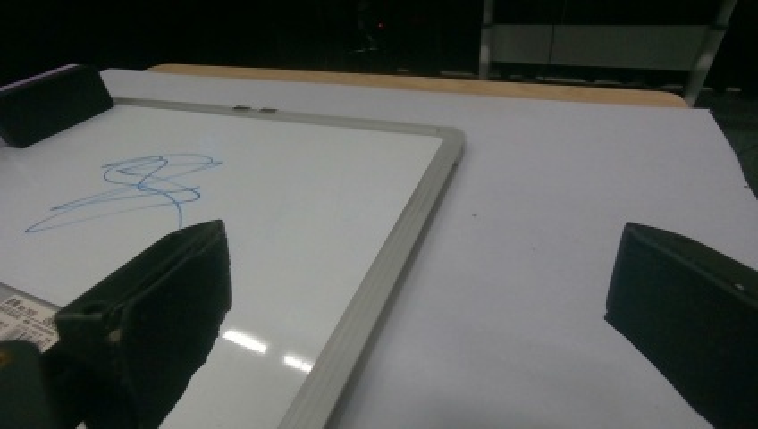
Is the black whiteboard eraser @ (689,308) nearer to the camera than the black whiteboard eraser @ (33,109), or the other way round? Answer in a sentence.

In this photo, of the black whiteboard eraser @ (33,109) and the black whiteboard eraser @ (689,308), the one closer to the camera is the black whiteboard eraser @ (689,308).

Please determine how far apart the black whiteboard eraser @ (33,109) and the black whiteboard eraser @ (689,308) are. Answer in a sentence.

The real-world distance between the black whiteboard eraser @ (33,109) and the black whiteboard eraser @ (689,308) is approximately 20.2 inches.

